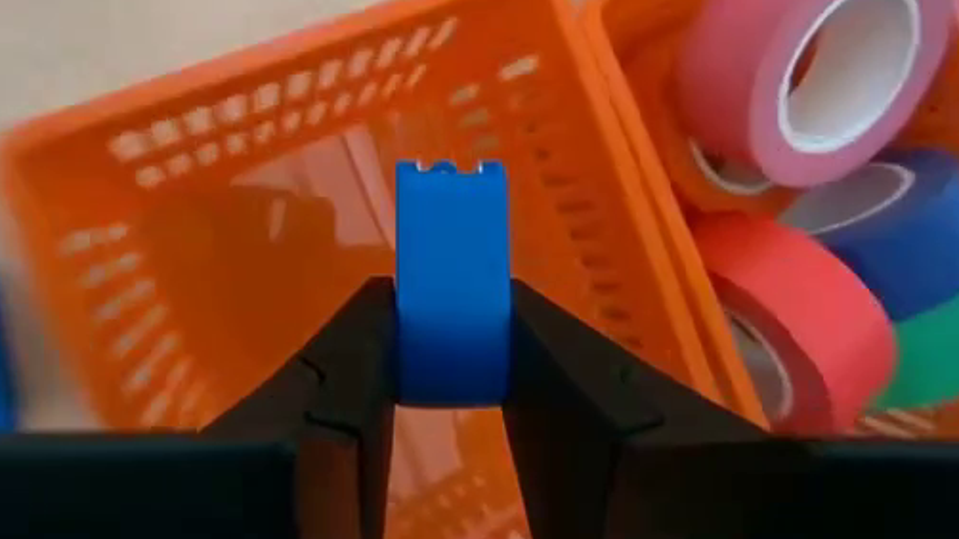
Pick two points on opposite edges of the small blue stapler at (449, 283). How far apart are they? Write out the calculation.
Real size ≈ 1.7 cm
Edges: (396, 283), (511, 283)
Size in pixels = 511 - 396 = 115 px
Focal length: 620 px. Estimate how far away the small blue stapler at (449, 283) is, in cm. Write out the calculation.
Distance = focal length · real size / size in pixels = 620 · 1.7 / 115 = 9.2 cm
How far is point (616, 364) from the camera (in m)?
0.073
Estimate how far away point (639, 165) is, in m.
0.139
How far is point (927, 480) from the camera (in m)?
0.034
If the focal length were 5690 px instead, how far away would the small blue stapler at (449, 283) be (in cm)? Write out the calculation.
Distance = focal length · real size / size in pixels = 5690 · 1.7 / 115 = 84.1 cm
